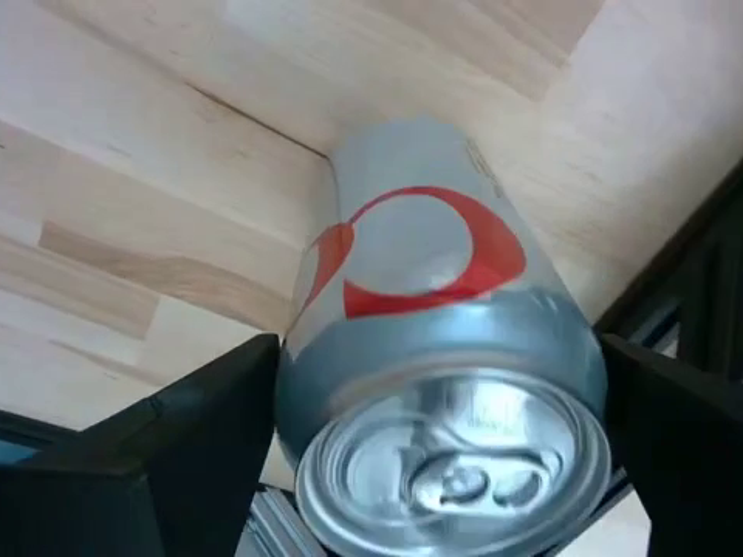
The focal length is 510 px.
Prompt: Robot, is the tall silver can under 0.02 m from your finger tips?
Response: nope

